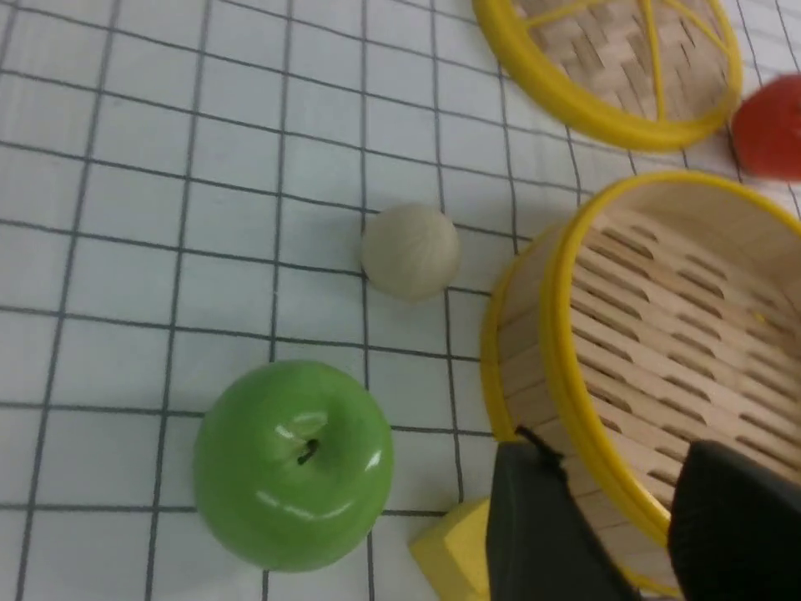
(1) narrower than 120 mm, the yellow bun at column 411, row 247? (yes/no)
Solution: Yes.
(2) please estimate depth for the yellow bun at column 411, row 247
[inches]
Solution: The depth is 15 in.
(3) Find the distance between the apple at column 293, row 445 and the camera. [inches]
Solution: It's roughly 11 in from the lens.
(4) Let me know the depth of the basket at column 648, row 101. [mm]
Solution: About 503 mm.
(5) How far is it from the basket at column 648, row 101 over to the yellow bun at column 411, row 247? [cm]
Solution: Close to 24 cm.
